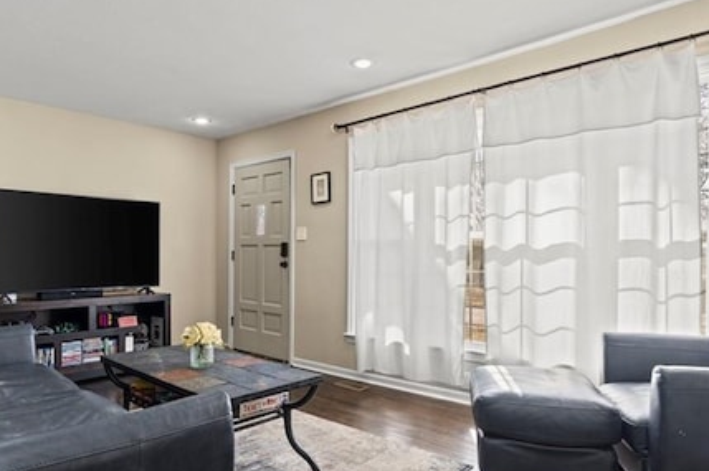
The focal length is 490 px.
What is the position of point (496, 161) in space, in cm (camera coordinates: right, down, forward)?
(93, -49, 339)

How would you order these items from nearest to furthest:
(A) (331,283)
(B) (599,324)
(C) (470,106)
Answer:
(B) (599,324)
(C) (470,106)
(A) (331,283)

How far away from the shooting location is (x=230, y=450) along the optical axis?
4.42 ft

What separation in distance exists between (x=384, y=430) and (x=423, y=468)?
1.78 ft

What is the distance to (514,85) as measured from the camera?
335cm

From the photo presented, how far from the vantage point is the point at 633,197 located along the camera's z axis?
2903mm

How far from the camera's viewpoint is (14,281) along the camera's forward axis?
3.58 m

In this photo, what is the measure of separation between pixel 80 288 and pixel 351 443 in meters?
2.78

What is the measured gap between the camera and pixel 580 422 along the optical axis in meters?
1.97

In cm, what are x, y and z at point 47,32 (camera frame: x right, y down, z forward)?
(-184, -121, 279)

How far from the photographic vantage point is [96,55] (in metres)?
3.15

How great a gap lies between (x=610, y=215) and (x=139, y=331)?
3791 millimetres

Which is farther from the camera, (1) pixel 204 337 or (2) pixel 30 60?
(2) pixel 30 60

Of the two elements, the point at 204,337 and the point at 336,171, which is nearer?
the point at 204,337

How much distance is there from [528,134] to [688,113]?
2.65 feet

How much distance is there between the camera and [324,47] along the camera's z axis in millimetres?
3199

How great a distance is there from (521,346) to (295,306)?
2.14 metres

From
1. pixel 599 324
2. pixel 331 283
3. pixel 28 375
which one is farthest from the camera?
pixel 331 283

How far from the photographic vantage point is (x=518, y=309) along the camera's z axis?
325 centimetres

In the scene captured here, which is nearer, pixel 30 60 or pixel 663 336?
pixel 663 336

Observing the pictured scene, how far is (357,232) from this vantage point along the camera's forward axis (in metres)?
4.13

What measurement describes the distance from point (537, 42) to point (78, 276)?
154 inches

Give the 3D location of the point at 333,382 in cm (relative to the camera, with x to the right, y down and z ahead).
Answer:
(-19, 122, 397)
